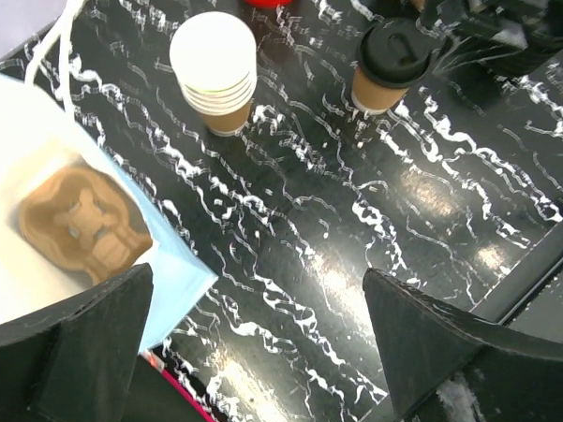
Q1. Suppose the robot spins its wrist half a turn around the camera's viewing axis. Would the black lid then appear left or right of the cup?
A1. Left

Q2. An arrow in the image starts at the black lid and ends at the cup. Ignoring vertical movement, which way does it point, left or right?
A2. Left

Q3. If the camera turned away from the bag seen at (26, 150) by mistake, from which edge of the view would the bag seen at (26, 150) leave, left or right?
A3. Left

